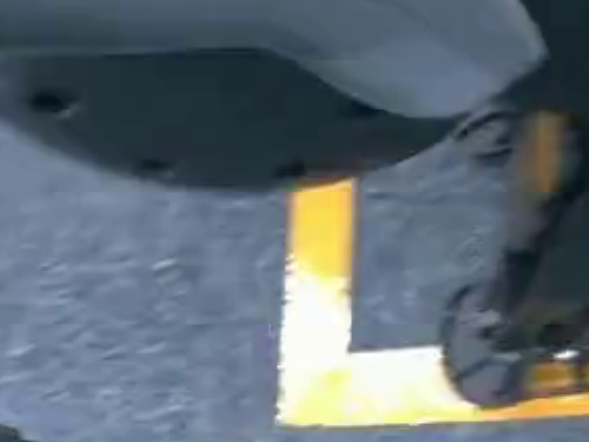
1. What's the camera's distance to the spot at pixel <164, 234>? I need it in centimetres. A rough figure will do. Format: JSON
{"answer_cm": 86}
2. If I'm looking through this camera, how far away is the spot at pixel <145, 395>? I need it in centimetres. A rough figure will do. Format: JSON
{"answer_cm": 82}
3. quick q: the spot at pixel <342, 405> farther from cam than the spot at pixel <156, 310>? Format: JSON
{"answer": false}
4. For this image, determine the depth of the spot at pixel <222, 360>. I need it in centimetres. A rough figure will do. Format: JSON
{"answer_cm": 79}
